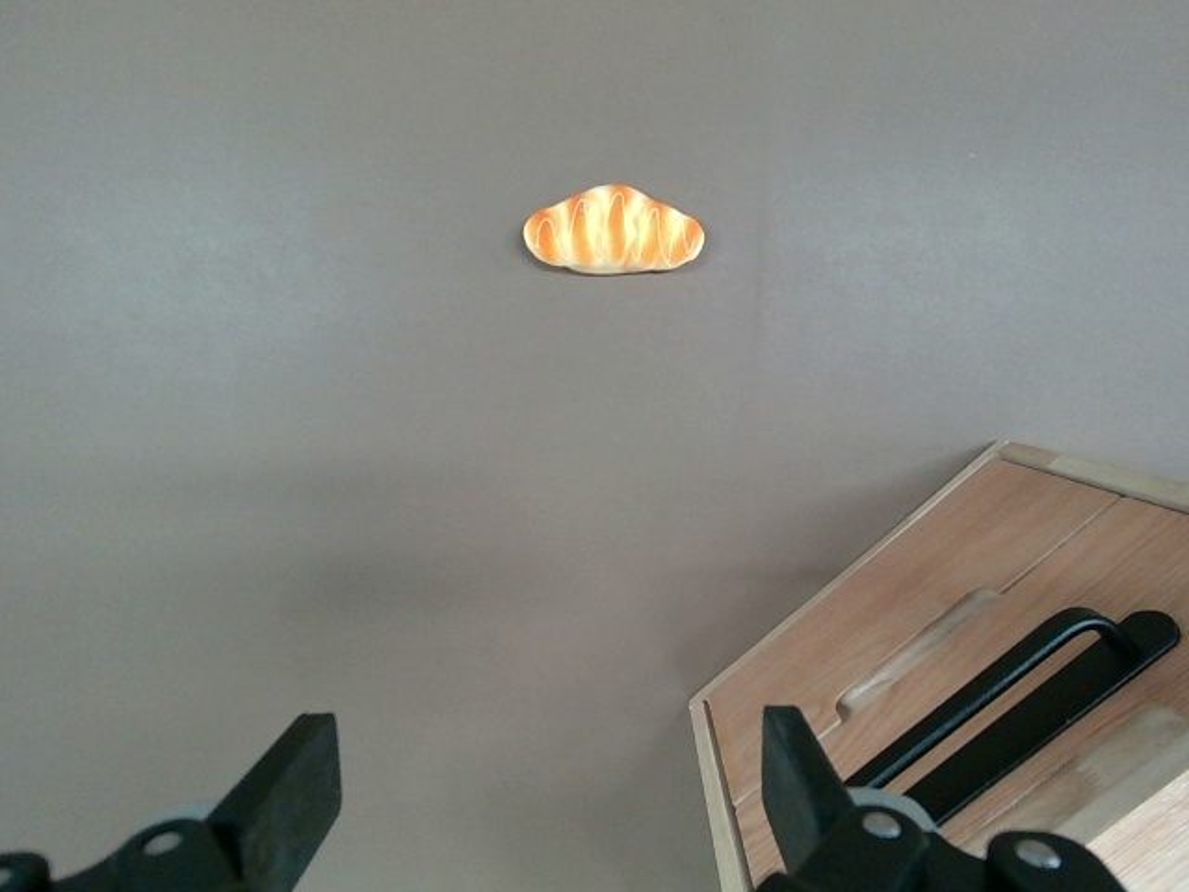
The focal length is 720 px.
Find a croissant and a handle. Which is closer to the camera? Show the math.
Croissant: at (614, 235), depth ≈ 50.5 cm
Handle: at (1033, 708), depth ≈ 34.0 cm
Compare the depths: 34.0 < 50.5
Closer: handle
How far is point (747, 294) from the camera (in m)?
0.54
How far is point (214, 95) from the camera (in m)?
0.52
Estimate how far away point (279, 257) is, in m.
0.54
